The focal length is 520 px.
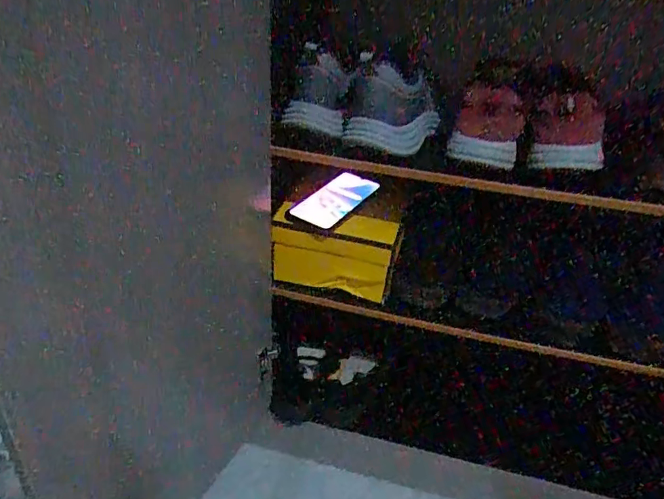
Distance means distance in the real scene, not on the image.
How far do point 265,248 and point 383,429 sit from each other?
1.197 feet

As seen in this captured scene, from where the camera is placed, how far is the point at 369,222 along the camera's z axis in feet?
2.449

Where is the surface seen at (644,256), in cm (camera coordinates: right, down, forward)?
(42.5, 0.9, 70.1)

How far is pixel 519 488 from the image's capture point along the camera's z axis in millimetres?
805

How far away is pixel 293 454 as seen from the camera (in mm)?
861

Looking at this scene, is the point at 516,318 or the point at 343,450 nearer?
the point at 516,318

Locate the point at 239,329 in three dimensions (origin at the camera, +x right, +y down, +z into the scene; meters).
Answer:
(-0.147, 0.127, 0.823)

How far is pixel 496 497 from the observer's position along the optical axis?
0.803 metres

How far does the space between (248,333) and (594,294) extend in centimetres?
52.0

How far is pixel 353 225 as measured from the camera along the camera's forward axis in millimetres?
746

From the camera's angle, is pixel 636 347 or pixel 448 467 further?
pixel 448 467

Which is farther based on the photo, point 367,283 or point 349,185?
point 349,185

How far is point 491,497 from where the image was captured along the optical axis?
80.5 centimetres

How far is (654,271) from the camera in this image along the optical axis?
2.361 ft

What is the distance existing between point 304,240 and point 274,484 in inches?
16.08

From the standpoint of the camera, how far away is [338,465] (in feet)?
2.798

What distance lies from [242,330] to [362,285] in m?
0.213

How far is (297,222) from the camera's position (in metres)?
0.763

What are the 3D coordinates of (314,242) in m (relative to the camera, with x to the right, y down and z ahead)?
(-0.025, -0.010, 0.738)

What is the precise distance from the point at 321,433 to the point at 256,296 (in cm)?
26.4

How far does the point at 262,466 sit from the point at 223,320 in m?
0.254
